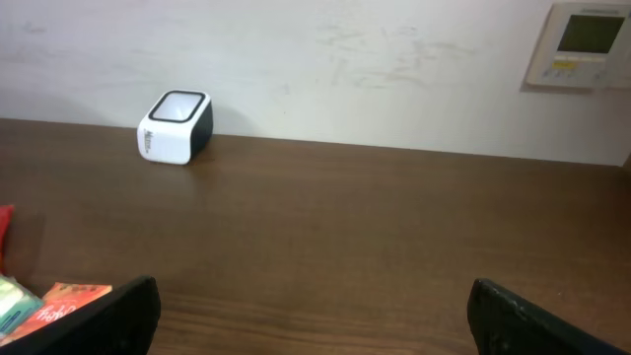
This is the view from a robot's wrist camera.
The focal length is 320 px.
**how far ahead of the gripper tips is the red snack packet located at (69,296) along its axis
Answer in a sentence.**
Moving straight along its axis, the tool tip reaches the level of the red snack packet located at (69,296) after 12.0 centimeters.

**Does aligning the hand with the red snack packet located at (69,296) involve moving right? (yes/no)**
no

**State the up/down offset of the red snack packet located at (69,296) from the gripper's pointing line in the gripper's frame. Answer in a sentence.**
In the tool frame, the up-or-down offset from the tool line to the red snack packet located at (69,296) is 12.4 centimeters down.

